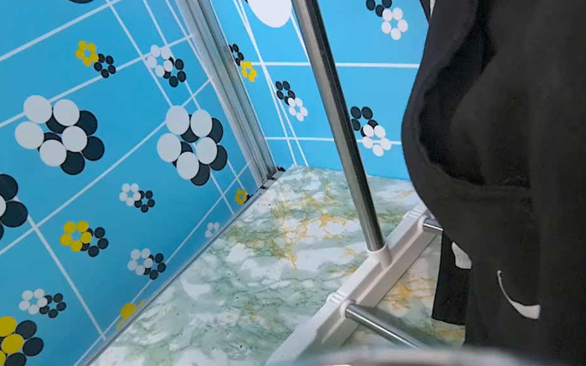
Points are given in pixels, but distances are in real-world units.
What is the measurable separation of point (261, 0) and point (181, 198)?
1.140 ft

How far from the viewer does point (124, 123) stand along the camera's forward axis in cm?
72.5

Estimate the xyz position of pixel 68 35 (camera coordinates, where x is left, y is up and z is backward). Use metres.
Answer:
(0.323, 0.194, -0.657)

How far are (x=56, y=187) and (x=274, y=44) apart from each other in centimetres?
39.6

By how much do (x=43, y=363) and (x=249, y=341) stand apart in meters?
0.363

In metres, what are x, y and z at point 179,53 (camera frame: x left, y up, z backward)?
(0.196, 0.205, -0.787)

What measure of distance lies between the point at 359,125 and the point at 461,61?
0.548 m

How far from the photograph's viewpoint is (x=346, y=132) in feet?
1.487

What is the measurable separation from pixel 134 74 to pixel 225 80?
0.533 feet

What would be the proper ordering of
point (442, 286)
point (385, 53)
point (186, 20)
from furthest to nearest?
point (186, 20) > point (385, 53) > point (442, 286)

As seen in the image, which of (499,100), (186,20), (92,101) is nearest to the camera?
(499,100)

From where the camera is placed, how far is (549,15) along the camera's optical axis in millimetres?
107

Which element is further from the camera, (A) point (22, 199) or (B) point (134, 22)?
(B) point (134, 22)

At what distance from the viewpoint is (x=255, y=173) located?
3.003 ft

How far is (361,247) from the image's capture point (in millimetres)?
621

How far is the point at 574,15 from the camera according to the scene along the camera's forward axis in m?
0.100

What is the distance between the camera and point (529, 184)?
127mm

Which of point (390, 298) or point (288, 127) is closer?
point (390, 298)

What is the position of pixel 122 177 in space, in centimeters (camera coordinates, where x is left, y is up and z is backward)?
(28.3, 0.4, -72.8)

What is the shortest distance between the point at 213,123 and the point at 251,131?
0.246 feet

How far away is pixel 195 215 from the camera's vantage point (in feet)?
2.746

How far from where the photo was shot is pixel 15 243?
621 millimetres

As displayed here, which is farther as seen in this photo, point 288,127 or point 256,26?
point 288,127
